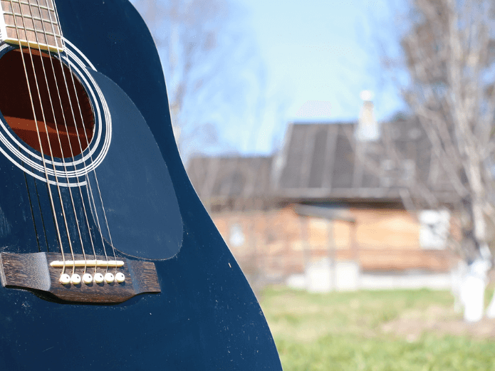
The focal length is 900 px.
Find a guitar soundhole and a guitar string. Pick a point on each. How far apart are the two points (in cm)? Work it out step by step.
Guitar soundhole: pixel (45, 102), depth ~ 76.8 cm
Guitar string: pixel (79, 139), depth ~ 76.5 cm
Gap across the image ~ 4.4 cm
Depth gap = 76.8 - 76.5 = 0.3 cm
Distance = sqrt(gap across the image**2 + depth gap**2) = sqrt(4.4**2 + 0.3**2) = 4.4 cm
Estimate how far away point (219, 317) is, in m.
0.757
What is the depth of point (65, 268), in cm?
73.7
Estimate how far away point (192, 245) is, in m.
0.765
